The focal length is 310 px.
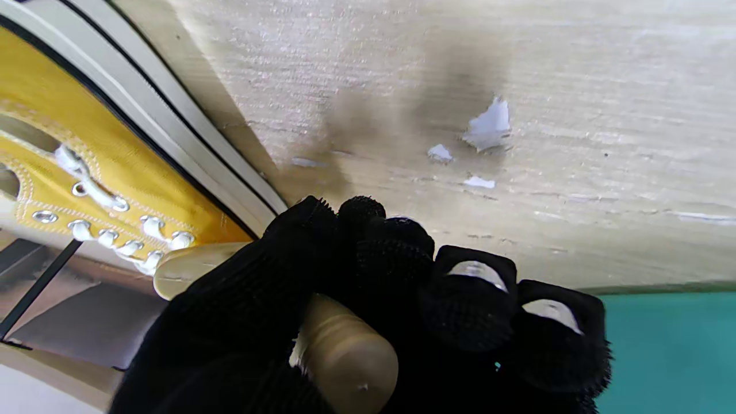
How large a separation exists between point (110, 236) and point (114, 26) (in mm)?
149

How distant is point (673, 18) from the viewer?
0.245 ft

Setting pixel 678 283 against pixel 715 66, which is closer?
pixel 715 66

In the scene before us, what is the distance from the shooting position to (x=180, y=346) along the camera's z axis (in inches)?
2.35

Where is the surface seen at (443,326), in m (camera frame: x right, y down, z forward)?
(0.018, 0.023, 0.068)

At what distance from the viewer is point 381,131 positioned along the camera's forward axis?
13.5 cm

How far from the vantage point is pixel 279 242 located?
0.081m

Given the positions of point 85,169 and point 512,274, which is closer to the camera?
point 512,274

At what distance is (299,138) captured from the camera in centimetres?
15.5

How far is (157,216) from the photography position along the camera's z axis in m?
0.155

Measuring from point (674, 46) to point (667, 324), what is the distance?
139mm

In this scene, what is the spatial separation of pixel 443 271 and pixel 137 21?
0.497ft

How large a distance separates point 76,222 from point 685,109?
29.7cm

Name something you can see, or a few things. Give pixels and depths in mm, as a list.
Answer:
- brush handle [346,353]: 73 mm

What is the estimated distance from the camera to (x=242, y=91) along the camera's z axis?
140 mm

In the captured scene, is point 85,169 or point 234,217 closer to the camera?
point 85,169

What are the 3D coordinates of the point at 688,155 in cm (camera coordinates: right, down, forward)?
(10.8, -2.1, 10.1)

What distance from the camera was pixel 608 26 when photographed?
8.0 centimetres
